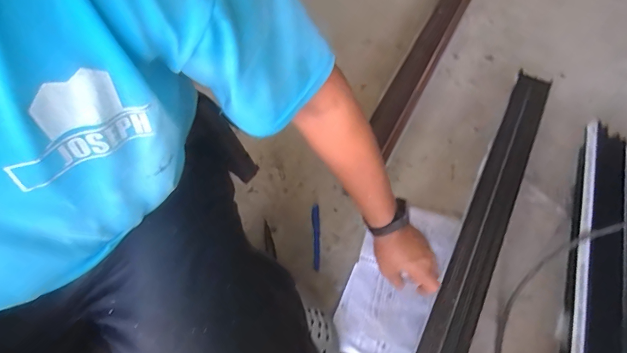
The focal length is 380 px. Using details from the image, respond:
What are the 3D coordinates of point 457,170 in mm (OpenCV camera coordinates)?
(338, -13, 883)

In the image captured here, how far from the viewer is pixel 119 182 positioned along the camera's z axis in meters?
0.301

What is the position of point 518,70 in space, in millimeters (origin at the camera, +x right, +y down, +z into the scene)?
(517, -268, 950)

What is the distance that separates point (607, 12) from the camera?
117.5cm

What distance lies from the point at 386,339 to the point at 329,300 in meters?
0.131

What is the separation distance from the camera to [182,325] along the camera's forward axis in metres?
0.289

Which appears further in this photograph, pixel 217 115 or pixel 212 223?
pixel 217 115

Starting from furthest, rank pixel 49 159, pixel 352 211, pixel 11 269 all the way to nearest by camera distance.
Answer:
pixel 352 211
pixel 11 269
pixel 49 159

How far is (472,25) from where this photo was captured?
1092 mm

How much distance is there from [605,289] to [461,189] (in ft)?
1.039

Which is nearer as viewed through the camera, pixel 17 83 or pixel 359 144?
pixel 17 83

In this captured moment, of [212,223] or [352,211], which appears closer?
[212,223]

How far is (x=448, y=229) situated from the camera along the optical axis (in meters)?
0.796

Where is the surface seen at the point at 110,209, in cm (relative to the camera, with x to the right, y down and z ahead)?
(-17.1, 2.8, 31.8)

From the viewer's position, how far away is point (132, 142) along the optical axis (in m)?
0.280

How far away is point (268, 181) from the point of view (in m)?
0.864

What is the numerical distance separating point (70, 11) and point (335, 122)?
0.937 feet

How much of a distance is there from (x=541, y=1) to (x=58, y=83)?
143.8 centimetres

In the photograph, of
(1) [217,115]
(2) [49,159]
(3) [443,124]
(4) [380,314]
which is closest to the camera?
(2) [49,159]

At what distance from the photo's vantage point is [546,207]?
0.827m

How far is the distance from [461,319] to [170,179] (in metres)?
0.553

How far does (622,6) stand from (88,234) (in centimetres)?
153.7

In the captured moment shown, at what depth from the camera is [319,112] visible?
1.409ft
